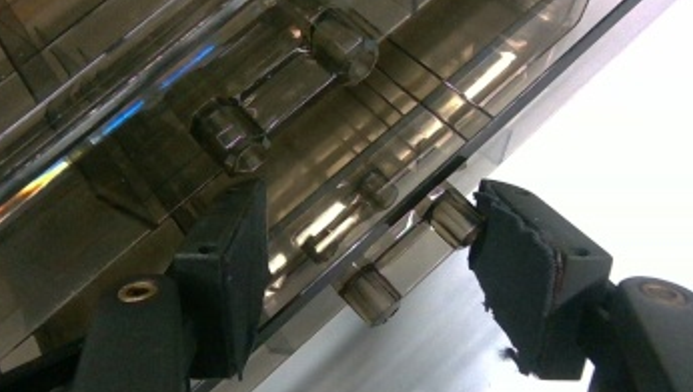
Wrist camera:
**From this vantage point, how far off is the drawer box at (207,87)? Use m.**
0.071 m, roughly.

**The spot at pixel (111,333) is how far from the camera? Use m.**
0.057 m or so.

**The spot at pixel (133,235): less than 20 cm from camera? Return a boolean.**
true

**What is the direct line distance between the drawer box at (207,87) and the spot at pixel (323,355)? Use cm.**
They're about 10.2 cm apart.

